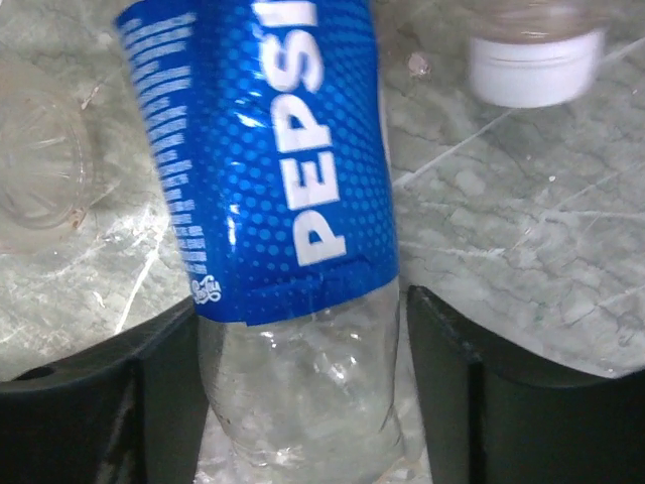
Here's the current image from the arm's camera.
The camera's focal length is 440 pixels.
[INFO] distance between the surface at column 213, row 342 and the surface at column 94, row 275: 3 inches
[INFO] measured depth of the surface at column 327, row 71: 4 inches
[INFO] farther target (the surface at column 213, row 342, the surface at column 115, row 75): The surface at column 115, row 75
[INFO] the surface at column 306, row 381 distance to camera: 5 inches
